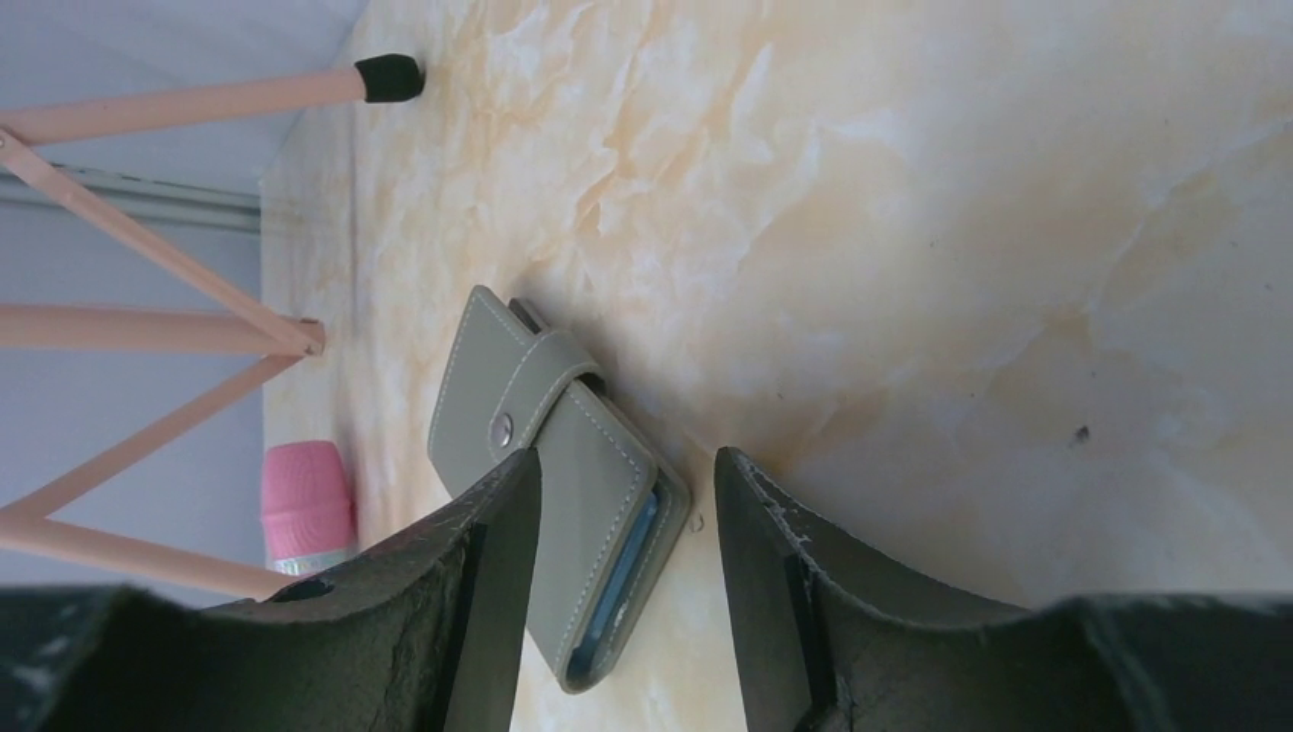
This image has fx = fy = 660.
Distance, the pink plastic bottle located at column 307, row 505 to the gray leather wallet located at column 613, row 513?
Best guess: 258mm.
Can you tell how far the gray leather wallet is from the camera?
Maybe 159mm.
